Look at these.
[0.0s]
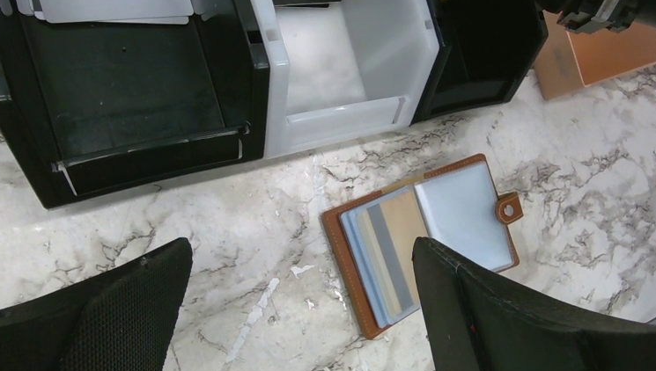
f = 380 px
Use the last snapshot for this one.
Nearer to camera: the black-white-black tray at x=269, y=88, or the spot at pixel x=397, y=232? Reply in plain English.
Closer: the black-white-black tray at x=269, y=88

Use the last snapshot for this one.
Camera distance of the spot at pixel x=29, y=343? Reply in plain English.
Approximately 6.3 cm.

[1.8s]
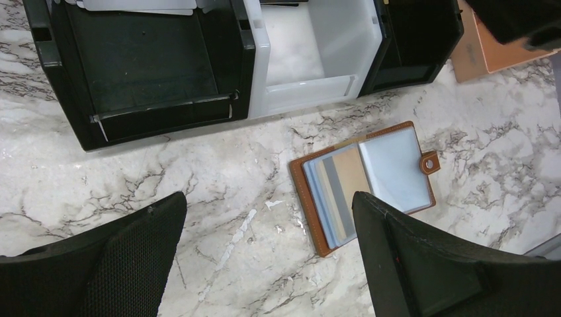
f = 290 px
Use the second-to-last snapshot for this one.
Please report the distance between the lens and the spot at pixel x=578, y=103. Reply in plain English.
The spot at pixel x=578, y=103 sits about 45.3 cm away.

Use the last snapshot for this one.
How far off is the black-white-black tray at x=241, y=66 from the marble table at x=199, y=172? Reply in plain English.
Roughly 10.2 cm.

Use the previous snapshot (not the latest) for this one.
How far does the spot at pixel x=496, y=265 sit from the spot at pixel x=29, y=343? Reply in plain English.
Approximately 32.4 cm.

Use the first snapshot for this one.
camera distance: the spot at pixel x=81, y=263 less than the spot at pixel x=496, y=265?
Yes

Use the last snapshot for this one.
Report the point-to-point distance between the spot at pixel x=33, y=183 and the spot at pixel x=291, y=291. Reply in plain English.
They're about 23.1 cm apart.

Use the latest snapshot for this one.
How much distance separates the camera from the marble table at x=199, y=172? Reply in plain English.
Roughly 25.2 cm from the viewpoint.

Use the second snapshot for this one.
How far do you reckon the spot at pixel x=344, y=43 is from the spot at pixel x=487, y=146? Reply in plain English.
Close to 31.5 cm.

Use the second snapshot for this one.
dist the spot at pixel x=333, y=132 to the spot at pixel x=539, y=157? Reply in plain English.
Roughly 44.0 cm in a straight line.

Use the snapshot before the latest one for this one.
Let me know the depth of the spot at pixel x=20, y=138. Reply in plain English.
It's roughly 16.0 cm from the lens.

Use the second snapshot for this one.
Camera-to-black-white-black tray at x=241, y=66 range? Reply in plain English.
Roughly 20.1 cm from the viewpoint.

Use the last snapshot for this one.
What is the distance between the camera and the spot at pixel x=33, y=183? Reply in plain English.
That's 20.2 cm.

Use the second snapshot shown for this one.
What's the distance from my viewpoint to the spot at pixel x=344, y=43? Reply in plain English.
Roughly 27.6 cm from the viewpoint.

